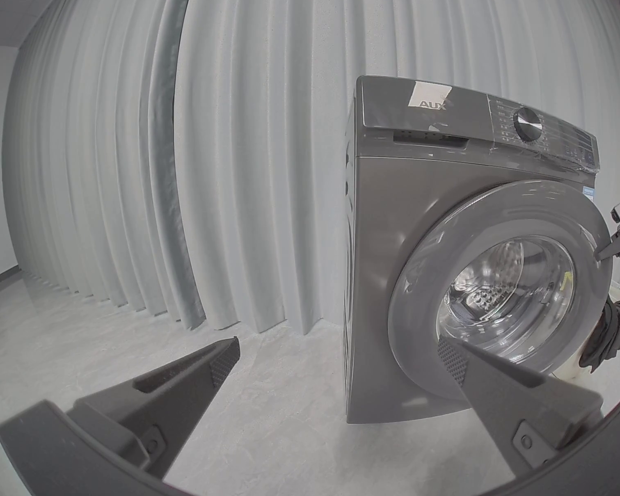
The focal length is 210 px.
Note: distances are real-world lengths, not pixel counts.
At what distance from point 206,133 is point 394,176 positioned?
2.476ft

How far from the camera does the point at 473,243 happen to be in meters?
0.28

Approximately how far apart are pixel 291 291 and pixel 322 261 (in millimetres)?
183

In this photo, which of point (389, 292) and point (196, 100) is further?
point (196, 100)

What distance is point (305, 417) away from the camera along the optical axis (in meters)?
0.57

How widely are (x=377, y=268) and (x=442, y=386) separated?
346 millimetres

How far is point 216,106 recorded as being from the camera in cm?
68.3

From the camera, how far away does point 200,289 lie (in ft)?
2.86

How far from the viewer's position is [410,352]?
1.170ft

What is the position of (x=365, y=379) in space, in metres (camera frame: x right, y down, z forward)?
(0.120, 0.304, 0.436)

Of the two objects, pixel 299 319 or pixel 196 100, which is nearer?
pixel 196 100

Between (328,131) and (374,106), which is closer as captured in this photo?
(374,106)

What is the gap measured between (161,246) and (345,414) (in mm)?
911

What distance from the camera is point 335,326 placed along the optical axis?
98.1 cm

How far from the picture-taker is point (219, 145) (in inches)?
28.32

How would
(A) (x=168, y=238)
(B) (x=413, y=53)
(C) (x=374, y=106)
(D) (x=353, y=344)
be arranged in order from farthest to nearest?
(A) (x=168, y=238) → (B) (x=413, y=53) → (D) (x=353, y=344) → (C) (x=374, y=106)

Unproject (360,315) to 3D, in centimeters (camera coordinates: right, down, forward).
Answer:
(8.9, 12.4, 37.5)

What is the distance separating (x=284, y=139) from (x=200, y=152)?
0.34 metres

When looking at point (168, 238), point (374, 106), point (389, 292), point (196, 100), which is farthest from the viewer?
point (168, 238)

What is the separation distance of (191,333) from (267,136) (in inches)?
37.17

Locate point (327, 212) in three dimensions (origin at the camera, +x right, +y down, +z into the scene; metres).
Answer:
(0.065, -0.132, 0.791)

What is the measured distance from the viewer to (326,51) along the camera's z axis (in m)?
0.58

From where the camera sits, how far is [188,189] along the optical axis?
737mm
